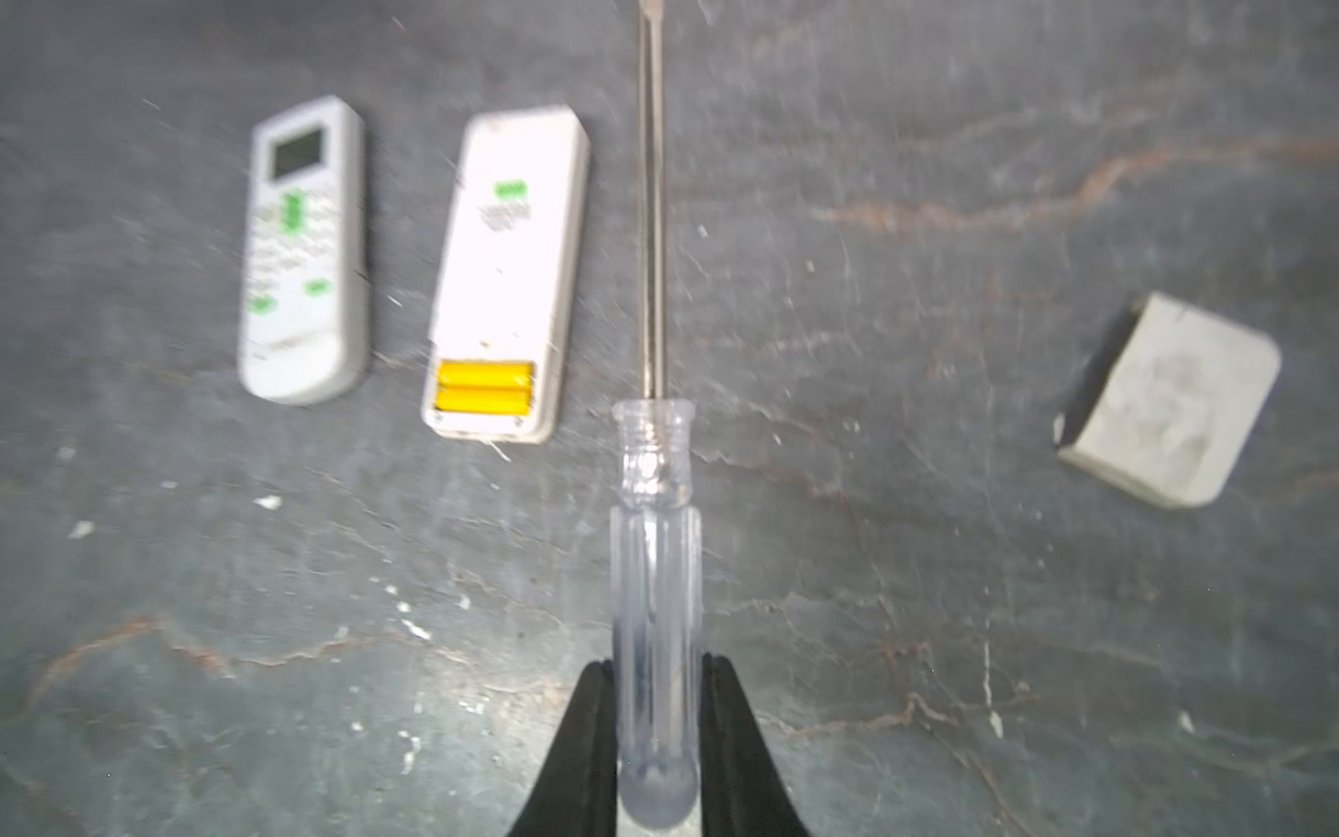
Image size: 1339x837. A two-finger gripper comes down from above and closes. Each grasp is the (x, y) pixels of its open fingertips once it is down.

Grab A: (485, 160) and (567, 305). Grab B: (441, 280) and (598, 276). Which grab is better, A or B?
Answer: B

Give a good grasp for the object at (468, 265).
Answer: [[434, 272], [608, 292]]

